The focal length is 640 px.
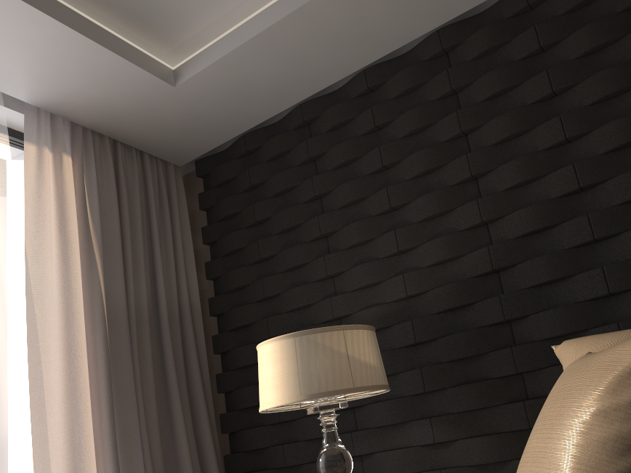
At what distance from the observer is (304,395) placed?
2055 mm

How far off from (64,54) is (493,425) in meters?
2.21

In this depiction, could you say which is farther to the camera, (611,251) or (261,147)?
(261,147)

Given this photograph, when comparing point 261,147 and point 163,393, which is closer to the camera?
point 163,393

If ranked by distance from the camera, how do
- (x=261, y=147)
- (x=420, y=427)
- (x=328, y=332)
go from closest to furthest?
(x=328, y=332) → (x=420, y=427) → (x=261, y=147)

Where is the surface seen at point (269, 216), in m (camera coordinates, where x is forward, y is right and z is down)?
(3.26, -0.23, -0.10)

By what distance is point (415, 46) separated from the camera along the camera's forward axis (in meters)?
2.85

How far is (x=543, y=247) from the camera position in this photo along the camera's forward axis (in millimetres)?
2343

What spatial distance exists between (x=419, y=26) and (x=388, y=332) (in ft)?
4.34

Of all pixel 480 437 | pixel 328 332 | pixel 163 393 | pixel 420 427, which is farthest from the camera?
pixel 163 393

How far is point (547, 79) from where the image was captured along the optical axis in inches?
94.2

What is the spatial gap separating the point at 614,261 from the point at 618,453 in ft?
4.18

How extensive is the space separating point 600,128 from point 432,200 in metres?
0.72

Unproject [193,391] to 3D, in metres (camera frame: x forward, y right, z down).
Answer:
(3.25, -0.60, 0.78)

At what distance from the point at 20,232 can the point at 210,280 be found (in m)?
0.95

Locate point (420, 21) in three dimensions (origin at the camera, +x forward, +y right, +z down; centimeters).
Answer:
(270, 45, -92)

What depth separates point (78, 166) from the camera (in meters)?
3.09

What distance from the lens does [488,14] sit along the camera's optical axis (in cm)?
264

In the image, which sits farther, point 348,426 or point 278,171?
point 278,171

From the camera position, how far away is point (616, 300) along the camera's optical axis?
7.05 ft

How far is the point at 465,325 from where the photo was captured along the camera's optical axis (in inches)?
98.5

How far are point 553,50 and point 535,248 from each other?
783mm

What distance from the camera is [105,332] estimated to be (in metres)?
2.84
